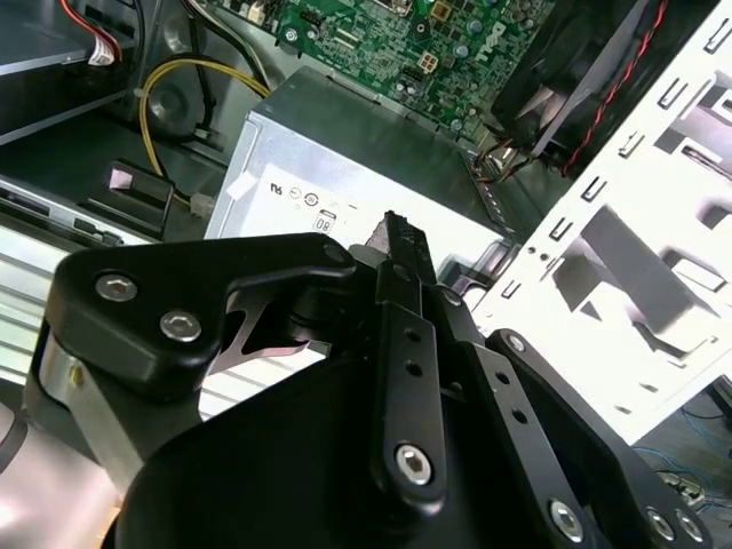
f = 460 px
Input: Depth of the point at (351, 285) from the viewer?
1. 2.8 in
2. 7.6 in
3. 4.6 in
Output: 3
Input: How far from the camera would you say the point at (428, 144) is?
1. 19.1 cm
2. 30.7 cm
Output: 2
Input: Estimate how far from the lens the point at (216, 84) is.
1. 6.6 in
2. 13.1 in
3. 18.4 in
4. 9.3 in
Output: 2
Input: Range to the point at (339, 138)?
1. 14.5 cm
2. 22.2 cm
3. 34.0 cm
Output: 2
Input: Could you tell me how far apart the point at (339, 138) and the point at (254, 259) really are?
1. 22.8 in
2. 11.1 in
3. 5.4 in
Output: 3
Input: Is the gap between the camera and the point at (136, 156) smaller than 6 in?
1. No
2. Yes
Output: 1
